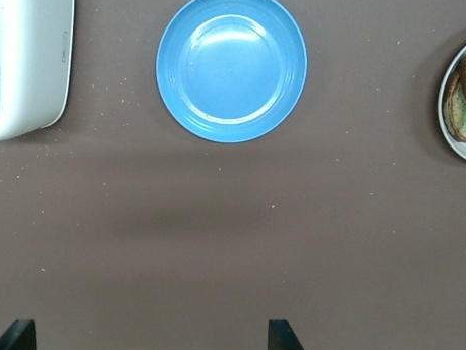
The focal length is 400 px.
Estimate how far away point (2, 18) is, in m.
0.378
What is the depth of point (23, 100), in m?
0.414
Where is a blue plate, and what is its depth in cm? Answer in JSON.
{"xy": [232, 62], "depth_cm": 53.3}
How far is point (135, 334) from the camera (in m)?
0.670
